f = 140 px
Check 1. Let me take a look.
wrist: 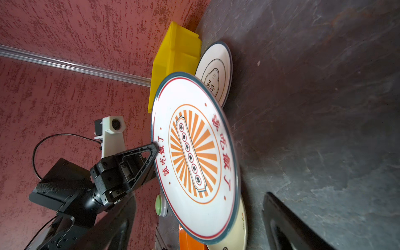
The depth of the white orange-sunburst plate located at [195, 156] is 16.7 cm.
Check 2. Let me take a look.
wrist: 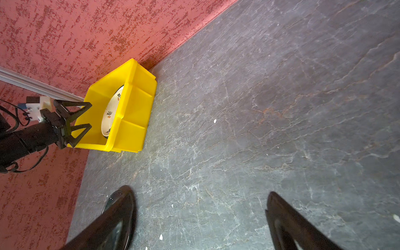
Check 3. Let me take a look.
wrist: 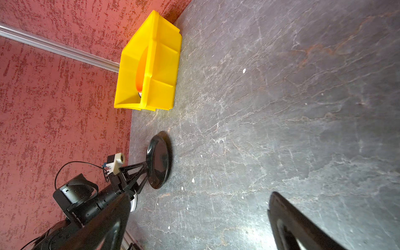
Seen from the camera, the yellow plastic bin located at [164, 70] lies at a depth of 38.8 cm.
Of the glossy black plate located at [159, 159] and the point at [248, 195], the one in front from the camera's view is the point at [248, 195].
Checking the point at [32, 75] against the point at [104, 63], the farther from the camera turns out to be the point at [104, 63].
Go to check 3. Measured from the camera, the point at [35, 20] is 49.2 cm away.
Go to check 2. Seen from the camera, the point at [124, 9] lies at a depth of 37.3 cm.
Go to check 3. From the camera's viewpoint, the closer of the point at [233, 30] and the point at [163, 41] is the point at [233, 30].
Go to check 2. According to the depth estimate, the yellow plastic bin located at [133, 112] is 37.8 cm from the camera.
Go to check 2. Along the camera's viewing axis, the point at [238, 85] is 27.9 cm out.
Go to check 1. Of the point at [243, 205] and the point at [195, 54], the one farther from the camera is the point at [195, 54].
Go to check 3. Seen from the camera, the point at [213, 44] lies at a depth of 32.1 cm.
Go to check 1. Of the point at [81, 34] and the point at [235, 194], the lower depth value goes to the point at [235, 194].
